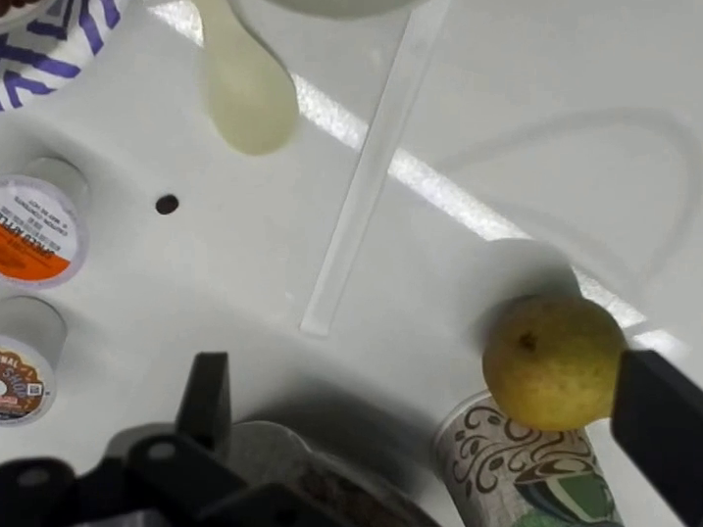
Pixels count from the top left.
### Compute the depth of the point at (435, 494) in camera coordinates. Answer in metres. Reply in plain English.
Measured from the camera, the point at (435, 494) is 0.425 metres away.

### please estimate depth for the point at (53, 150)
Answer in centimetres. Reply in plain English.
The depth of the point at (53, 150) is 31.0 centimetres.

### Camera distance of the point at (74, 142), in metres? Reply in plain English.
The point at (74, 142) appears at a camera distance of 0.309 metres.

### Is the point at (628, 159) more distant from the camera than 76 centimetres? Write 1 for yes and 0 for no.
0

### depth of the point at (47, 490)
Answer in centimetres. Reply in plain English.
Measured from the camera, the point at (47, 490) is 9.9 centimetres away.

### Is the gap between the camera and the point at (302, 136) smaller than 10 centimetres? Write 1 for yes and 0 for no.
0

